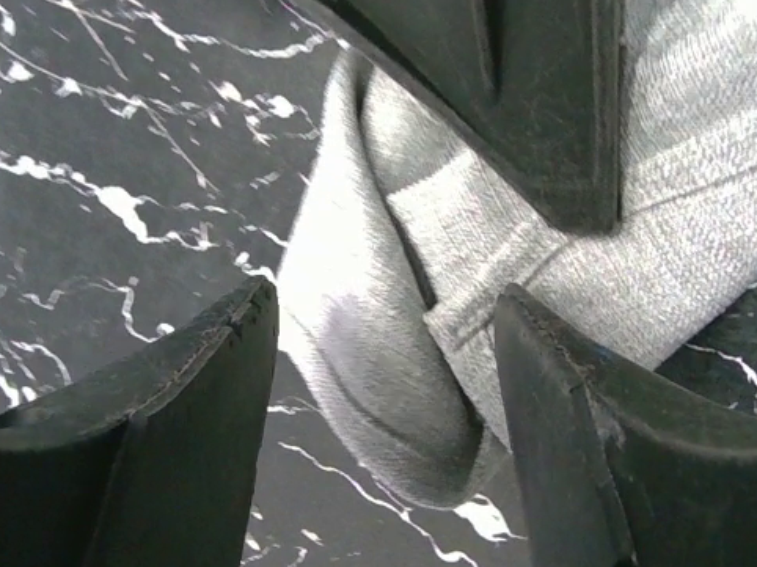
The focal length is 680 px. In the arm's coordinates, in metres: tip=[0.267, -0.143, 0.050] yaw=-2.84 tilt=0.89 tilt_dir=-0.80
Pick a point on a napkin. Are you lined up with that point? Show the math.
Napkin: at (393, 369)
Where the gripper would land if lowered straight down: (415, 278)
Error right in the image ~ -0.003 m
Error up in the image ~ -0.022 m
Image right, in the arm's axes = (cos(yaw), sin(yaw)) = (cos(-2.84), sin(-2.84)) = (-0.955, -0.297)
Image up, in the arm's axes = (-sin(yaw), cos(yaw)) = (0.297, -0.955)
Move = error right * image right + error up * image up = -0.003 * (-0.955, -0.297) + (-0.022) * (0.297, -0.955) = (-0.004, 0.022) m
New position = tip + move = (0.267, -0.143) + (-0.004, 0.022) = (0.263, -0.121) m
Length of the move = sqrt((-0.004)**2 + 0.022**2) = 0.022 m
Lined up (within 0.02 m)? 0.022 >= 0.02, so no
